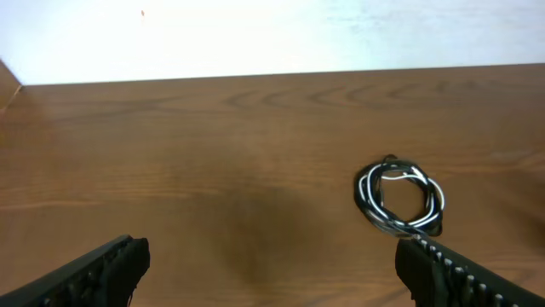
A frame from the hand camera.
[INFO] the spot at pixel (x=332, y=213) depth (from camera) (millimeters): 482
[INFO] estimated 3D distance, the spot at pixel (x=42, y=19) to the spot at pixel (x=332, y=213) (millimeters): 705
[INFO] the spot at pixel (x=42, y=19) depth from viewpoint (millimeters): 570
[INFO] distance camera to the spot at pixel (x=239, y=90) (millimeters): 681
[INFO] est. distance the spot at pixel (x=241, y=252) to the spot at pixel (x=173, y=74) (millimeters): 487
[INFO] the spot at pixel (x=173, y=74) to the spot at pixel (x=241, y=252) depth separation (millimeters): 261
